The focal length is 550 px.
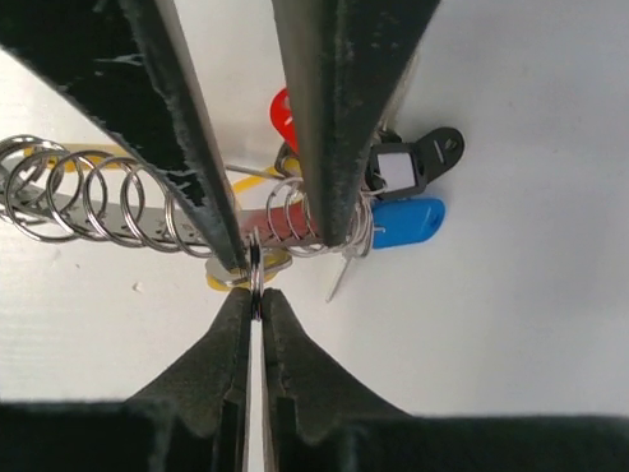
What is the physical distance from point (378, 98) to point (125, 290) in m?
0.201

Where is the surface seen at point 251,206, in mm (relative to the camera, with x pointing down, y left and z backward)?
(-13, 28, -236)

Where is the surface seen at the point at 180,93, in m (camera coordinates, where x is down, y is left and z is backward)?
(-0.018, 0.017, -0.070)

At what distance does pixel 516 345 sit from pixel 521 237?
0.063m

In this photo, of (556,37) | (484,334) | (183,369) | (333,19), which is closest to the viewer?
(333,19)

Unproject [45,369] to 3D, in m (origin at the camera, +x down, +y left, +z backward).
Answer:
(0.066, 0.134, -0.259)

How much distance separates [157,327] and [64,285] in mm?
48

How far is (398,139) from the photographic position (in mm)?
240

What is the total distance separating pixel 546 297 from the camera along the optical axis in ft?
0.955

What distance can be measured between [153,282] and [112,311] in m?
0.025

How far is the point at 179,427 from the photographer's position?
0.034 metres

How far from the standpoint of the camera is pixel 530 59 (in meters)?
0.239

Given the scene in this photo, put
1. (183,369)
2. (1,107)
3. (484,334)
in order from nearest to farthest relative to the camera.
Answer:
(183,369) < (1,107) < (484,334)

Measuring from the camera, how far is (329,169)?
0.092 metres

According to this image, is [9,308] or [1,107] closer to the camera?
[1,107]

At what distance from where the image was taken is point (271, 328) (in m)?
0.111

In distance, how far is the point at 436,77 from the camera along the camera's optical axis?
9.27 inches

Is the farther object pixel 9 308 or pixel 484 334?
pixel 484 334

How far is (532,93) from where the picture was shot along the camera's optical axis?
24.6 cm

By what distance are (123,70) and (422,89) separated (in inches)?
7.53

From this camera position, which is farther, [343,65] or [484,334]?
[484,334]

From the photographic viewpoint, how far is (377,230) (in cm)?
24.0

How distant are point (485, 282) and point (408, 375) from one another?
0.064 m
